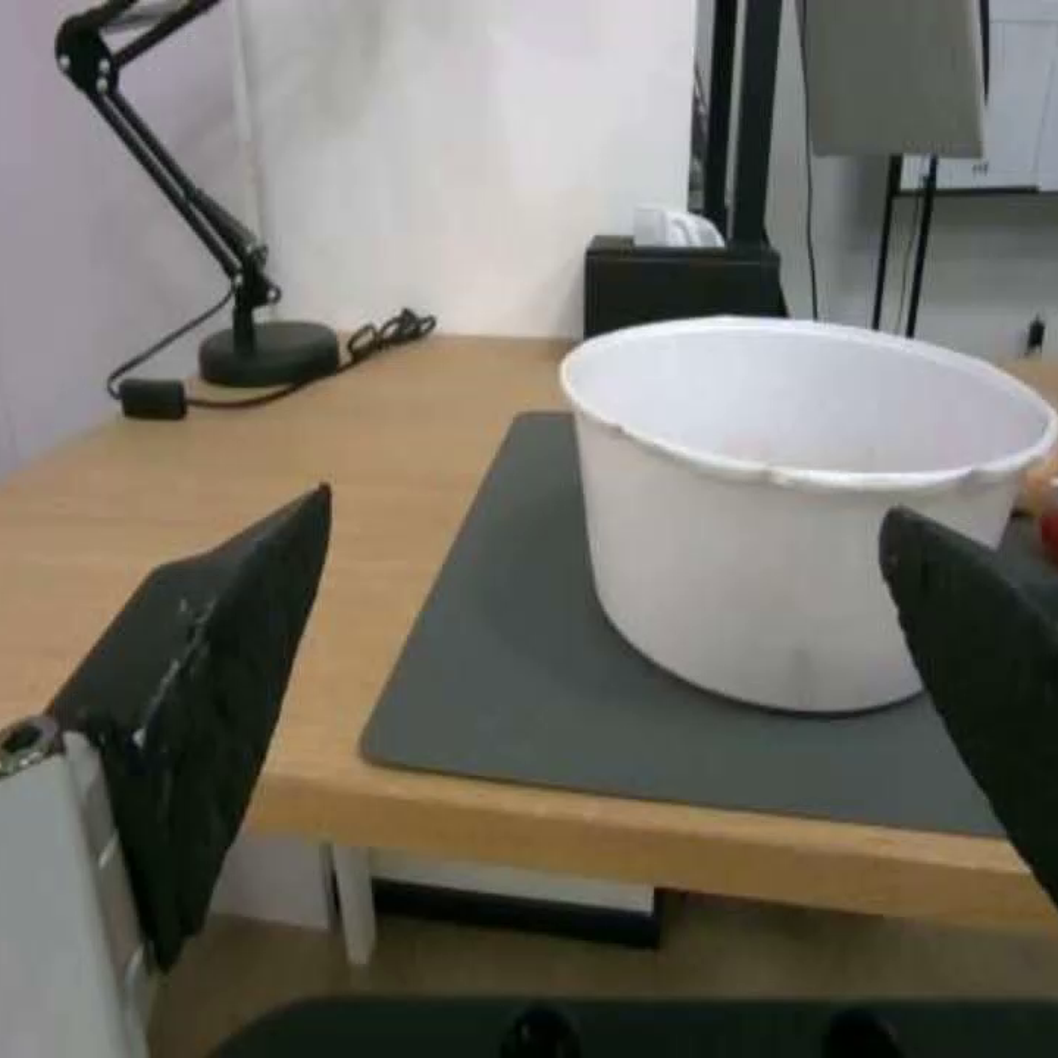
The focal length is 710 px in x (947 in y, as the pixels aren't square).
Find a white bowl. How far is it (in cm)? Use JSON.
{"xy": [747, 531], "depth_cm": 28.2}
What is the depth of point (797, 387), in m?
0.451
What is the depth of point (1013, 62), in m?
2.492
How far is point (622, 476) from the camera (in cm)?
31.4
